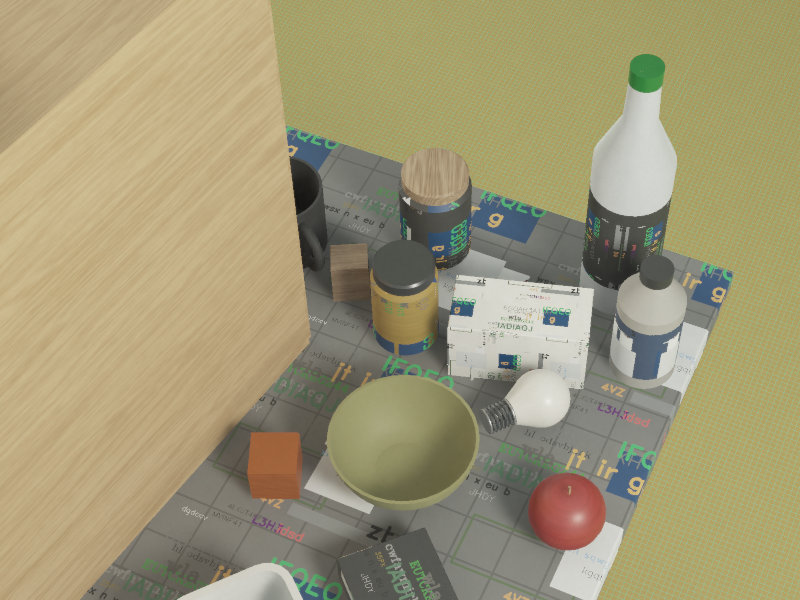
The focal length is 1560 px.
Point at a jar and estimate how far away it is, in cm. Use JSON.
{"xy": [404, 297], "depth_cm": 144.2}
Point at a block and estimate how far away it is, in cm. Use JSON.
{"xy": [275, 465], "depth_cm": 139.2}
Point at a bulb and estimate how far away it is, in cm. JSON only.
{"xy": [529, 403], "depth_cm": 142.4}
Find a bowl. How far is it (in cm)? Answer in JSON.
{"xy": [403, 442], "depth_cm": 145.0}
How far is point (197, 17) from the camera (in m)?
1.111
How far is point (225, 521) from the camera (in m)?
1.408
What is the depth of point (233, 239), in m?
1.304
